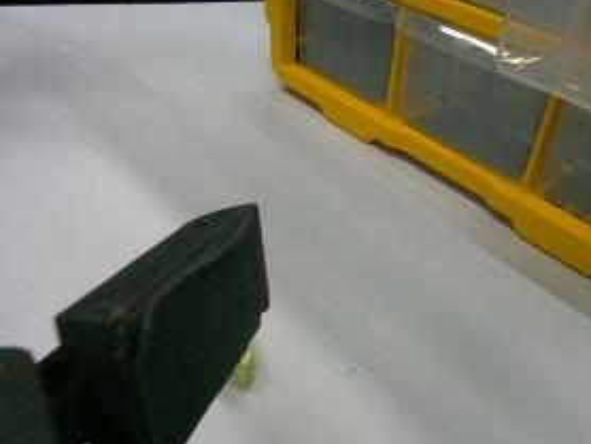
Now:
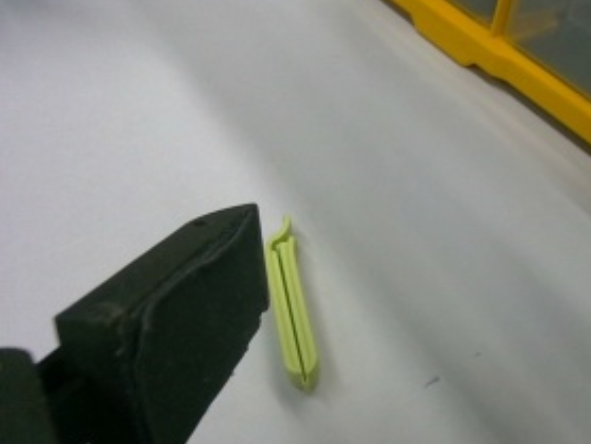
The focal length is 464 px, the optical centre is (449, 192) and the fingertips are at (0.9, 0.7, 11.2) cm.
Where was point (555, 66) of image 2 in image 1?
[440, 136]
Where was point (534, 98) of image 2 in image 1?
[425, 161]
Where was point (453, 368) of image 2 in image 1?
[368, 360]
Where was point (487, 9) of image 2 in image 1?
[383, 97]
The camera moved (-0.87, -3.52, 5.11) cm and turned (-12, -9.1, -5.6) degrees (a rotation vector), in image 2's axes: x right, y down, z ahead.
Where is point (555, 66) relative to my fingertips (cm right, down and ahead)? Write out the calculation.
Same point in image 1: (440, 136)
Lens distortion: small
Corrected for the turn = (440, 136) rotated by (12, 9.1, 5.6) degrees = (527, 35)
Parallax in y = 35 - 66 = -31 px
Pixels from centre = 35 - 192 = -157 px
Depth = (focal length * move down - pixels from centre * move ahead) / parallax = (464 * (-3.52) - (-157) * 5.11) / (-31) = (-1633.28 - (-802.27)) / (-31) = -831.01 / (-31) = 26.8 cm
Right of the camera = (x - centre x) * depth / focal length = (555 - 449) * 26.8 / 464 = 6.1 cm
Down from the camera = (y - centre y) * depth / focal length = (66 - 192) * 26.8 / 464 = -7.3 cm
From the fingertips = (right, down, depth) - fingertips = (6.1, -7.3, 26.8) - (0.9, 0.7, 11.2) = (5.2, -8.0, 15.6) cm
Between the fingers? no
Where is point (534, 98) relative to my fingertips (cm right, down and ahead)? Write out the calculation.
Same point in image 1: (425, 161)
Lens distortion: small
Corrected for the turn = (425, 161) rotated by (12, 9.1, 5.6) degrees = (508, 61)
Parallax in y = 61 - 98 = -37 px
Pixels from centre = 61 - 192 = -131 px
Depth = (focal length * move down - pixels from centre * move ahead) / parallax = (464 * (-3.52) - (-131) * 5.11) / (-37) = (-1633.28 - (-669.41)) / (-37) = -963.87 / (-37) = 26.1 cm
Right of the camera = (x - centre x) * depth / focal length = (534 - 449) * 26.1 / 464 = 4.8 cm
Down from the camera = (y - centre y) * depth / focal length = (98 - 192) * 26.1 / 464 = -5.3 cm
From the fingertips = (right, down, depth) - fingertips = (4.8, -5.3, 26.1) - (0.9, 0.7, 11.2) = (3.9, -6.0, 14.9) cm
Between the fingers? no
